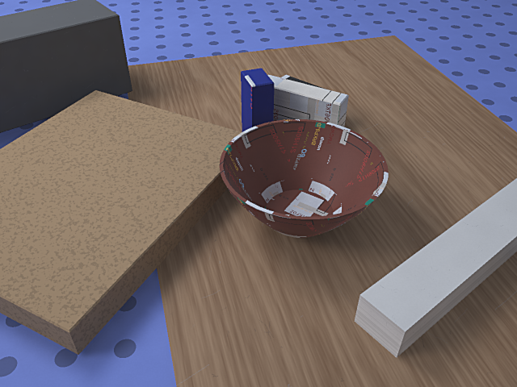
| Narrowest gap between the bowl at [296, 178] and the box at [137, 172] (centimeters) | 1.4 |
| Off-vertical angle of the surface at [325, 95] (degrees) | 89 |
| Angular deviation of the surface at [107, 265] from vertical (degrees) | 90 |
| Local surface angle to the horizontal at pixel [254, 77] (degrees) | 0 |
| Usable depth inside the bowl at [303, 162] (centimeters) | 4.0 |
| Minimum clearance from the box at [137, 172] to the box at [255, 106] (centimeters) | 0.5 |
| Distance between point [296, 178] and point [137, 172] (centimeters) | 10.9 |
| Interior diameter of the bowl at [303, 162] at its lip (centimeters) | 9.8 |
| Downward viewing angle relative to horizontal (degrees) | 40 |
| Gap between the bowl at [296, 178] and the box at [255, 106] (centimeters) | 2.7 |
